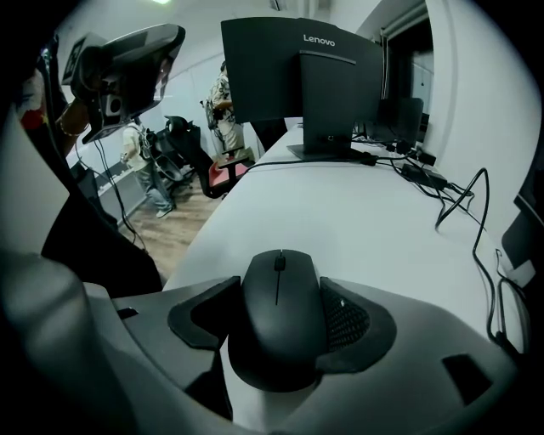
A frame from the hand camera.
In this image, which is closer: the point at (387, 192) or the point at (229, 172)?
the point at (387, 192)
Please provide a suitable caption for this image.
A gripper is positioned around a computer mouse on an office desk.
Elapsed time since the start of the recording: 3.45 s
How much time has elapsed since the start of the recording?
The elapsed time is 3.45 seconds.
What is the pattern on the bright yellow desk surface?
The desk surface is plain white.
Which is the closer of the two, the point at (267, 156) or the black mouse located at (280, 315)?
the black mouse located at (280, 315)
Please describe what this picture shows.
A wide-angle view from a gripper shows a dark computer mouse between its jaws above a white desk, with a Lenovo monitor seen from behind, black cables, and people and chairs in the background.
